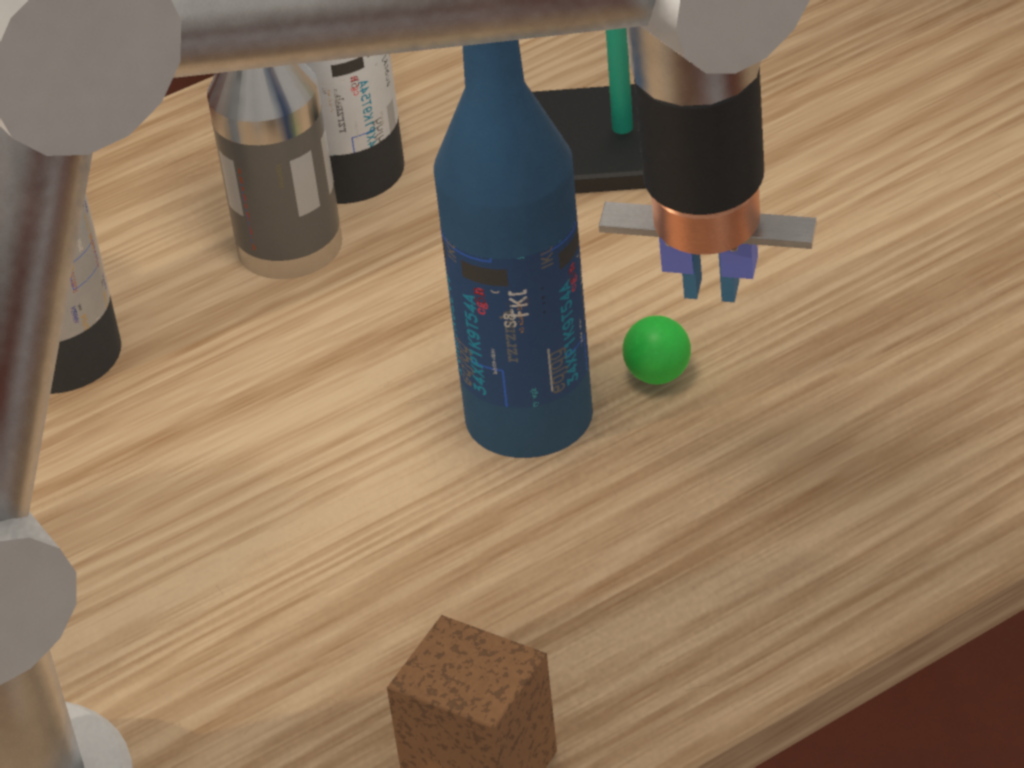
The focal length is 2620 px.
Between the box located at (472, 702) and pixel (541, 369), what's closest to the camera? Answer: The box located at (472, 702).
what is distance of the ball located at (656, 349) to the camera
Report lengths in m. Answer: ~1.53m.
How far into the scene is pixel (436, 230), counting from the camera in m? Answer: ~1.68m.
